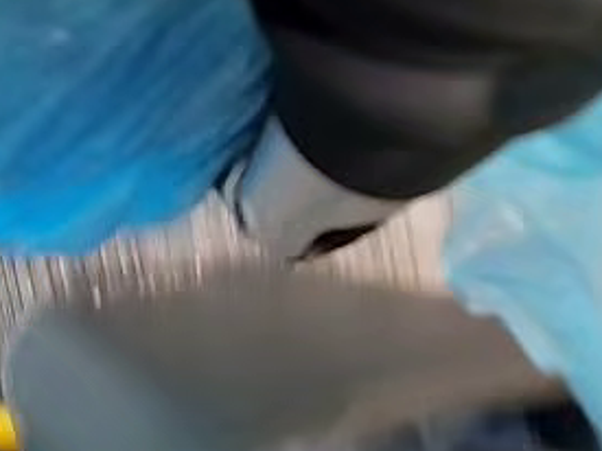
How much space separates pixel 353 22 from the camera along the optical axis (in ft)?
0.21

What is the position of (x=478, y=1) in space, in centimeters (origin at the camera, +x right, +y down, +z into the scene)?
(1.5, -1.9, 5.9)

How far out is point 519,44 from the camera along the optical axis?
63 millimetres

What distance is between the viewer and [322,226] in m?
0.10

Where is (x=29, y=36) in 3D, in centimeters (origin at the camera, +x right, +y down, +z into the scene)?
(-3.5, -2.4, 7.9)

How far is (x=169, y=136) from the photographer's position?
88mm

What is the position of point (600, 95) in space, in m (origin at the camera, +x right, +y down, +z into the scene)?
(0.030, -0.013, 0.072)

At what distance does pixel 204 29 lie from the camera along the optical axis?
8.2cm

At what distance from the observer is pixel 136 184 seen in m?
0.09

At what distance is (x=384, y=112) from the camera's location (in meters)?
0.07

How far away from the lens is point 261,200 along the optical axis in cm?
9.5

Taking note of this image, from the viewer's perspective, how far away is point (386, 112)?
0.232 feet
